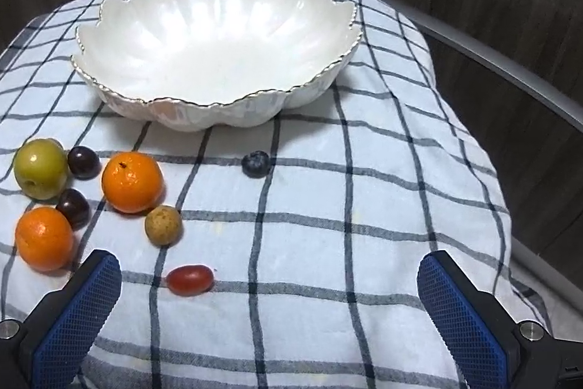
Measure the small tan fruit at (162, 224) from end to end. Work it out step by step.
True size ≈ 2.6 cm
Edge pixels: (155, 208), (172, 243)
Size in the image = sqrt((172 - 155)^2 + (243 - 208)^2) = 39 px
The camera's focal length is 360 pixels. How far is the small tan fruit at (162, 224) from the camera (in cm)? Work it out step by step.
Depth = focal length * true size / size in the image = 360 * 2.6 / 39 = 24.0 cm
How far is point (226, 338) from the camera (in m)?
0.19
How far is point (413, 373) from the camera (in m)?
0.17
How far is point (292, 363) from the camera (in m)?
0.18
